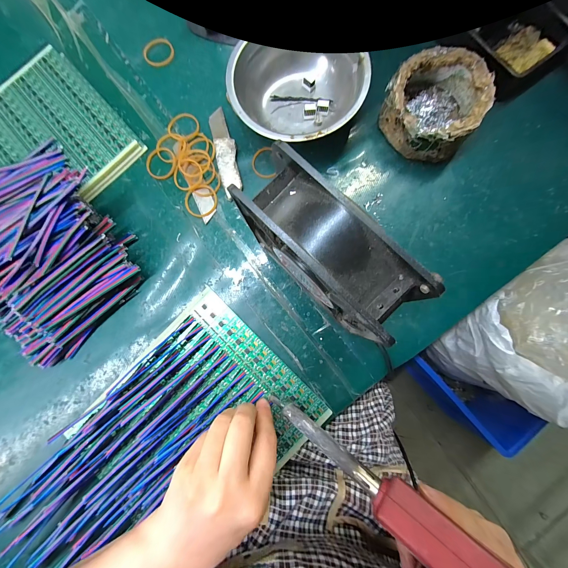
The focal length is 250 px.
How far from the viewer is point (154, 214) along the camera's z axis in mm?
261

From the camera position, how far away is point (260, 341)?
0.239m

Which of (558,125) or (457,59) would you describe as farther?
(558,125)

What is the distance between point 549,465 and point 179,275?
4.604 feet

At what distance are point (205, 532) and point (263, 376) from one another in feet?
0.356

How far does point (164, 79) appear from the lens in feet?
0.919

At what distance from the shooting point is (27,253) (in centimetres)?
21.9

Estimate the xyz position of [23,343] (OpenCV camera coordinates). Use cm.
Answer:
(-24.5, 5.6, 23.6)

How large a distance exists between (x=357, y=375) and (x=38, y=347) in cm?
29.9

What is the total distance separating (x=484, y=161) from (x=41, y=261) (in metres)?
0.425

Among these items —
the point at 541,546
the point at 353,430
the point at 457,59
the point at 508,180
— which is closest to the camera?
the point at 457,59

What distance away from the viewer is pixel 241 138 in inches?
10.47

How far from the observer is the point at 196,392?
0.778ft

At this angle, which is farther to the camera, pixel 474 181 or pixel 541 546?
pixel 541 546

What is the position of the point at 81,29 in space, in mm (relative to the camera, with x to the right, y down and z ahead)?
(-238, -298, 294)

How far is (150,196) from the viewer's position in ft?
0.866

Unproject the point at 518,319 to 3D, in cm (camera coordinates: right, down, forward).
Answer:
(49.5, 7.4, 53.0)

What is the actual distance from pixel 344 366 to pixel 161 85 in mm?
358

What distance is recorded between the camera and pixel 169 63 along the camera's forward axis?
0.282 meters

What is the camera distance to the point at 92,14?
296 mm

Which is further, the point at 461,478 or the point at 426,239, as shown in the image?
the point at 461,478

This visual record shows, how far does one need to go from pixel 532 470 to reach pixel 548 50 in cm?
128.2

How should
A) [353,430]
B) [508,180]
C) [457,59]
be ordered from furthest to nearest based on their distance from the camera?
[353,430], [508,180], [457,59]
